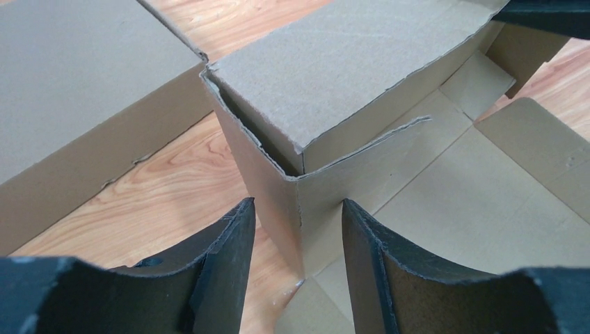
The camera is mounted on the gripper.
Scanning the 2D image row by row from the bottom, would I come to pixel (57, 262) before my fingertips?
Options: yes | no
yes
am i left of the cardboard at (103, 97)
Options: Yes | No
No
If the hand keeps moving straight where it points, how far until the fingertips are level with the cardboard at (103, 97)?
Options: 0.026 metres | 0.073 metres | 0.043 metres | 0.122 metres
0.122 metres
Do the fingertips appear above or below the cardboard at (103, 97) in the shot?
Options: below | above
below
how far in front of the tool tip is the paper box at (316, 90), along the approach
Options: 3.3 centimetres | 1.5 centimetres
1.5 centimetres
